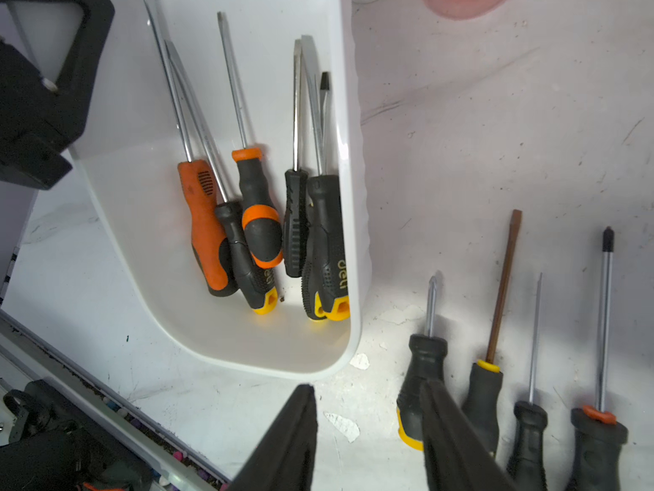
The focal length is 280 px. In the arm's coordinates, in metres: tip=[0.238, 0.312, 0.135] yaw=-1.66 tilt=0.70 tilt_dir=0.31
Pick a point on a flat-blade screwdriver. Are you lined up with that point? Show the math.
Flat-blade screwdriver: pixel (257, 279)
Spot straight below the gripper: (413, 349)
Error right in the picture ≈ -0.116 m
Error up in the picture ≈ 0.041 m
Picture right, in the arm's axes = (cos(yaw), sin(yaw)) = (cos(-1.66), sin(-1.66)) = (-0.089, -0.996)
Picture up, in the arm's axes = (-sin(yaw), cos(yaw)) = (0.996, -0.089)
Move = error right × picture right + error up × picture up = -0.116 × (-0.089, -0.996) + 0.041 × (0.996, -0.089) = (0.051, 0.112) m
Goal = tip + move = (0.238, 0.312) + (0.051, 0.112) = (0.289, 0.424) m
Distance to move = √(0.051² + 0.112²) = 0.123 m
Lined up (within 0.02 m)? 0.123 ≥ 0.02, so no
